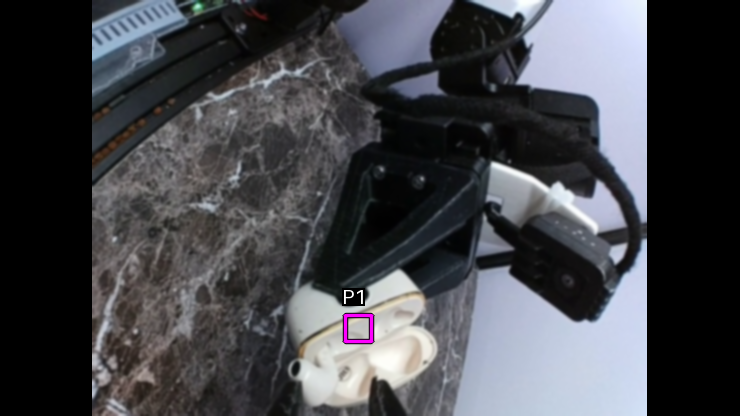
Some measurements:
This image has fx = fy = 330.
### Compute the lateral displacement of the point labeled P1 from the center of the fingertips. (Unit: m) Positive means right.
0.008

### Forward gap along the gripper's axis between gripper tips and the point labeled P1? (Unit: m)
0.025

